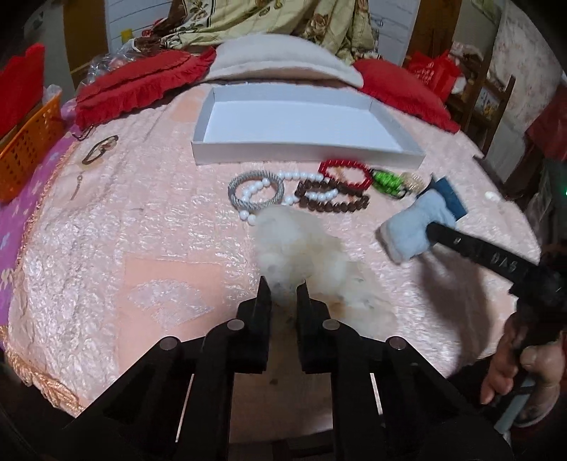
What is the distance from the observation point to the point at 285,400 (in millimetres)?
122

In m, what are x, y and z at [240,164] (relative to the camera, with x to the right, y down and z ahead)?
(-0.049, -0.082, 0.251)

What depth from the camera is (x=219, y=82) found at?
1.344ft

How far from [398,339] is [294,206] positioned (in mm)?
171

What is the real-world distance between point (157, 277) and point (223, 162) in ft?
0.505

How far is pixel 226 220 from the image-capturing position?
8.04 inches

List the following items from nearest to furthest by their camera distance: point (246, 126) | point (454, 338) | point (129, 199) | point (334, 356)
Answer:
1. point (334, 356)
2. point (454, 338)
3. point (129, 199)
4. point (246, 126)

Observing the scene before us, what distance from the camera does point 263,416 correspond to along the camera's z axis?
0.373ft

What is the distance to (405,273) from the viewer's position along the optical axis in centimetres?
18.8

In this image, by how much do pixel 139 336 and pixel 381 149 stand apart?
1.093ft

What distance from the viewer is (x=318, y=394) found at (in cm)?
12.6

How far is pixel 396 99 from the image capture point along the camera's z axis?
449mm

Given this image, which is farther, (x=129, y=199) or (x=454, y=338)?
(x=129, y=199)

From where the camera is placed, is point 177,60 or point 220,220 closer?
point 220,220

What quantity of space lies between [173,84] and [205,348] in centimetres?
46.1

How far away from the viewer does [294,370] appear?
0.135m

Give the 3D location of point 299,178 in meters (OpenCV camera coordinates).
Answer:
(0.022, -0.061, 0.243)
